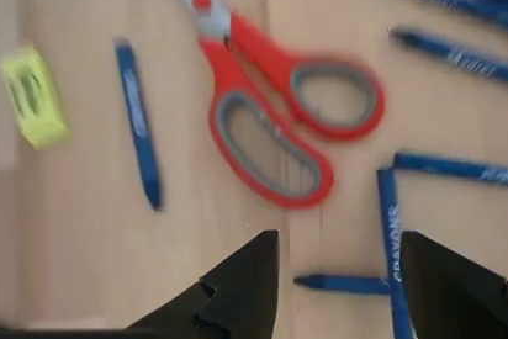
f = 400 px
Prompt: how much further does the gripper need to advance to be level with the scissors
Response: 4.0 in

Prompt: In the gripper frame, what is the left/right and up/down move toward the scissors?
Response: left: 1.8 in / up: 1.4 in

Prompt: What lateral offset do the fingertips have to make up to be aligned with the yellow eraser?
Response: left: 5.9 in

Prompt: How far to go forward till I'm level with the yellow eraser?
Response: 4.3 in

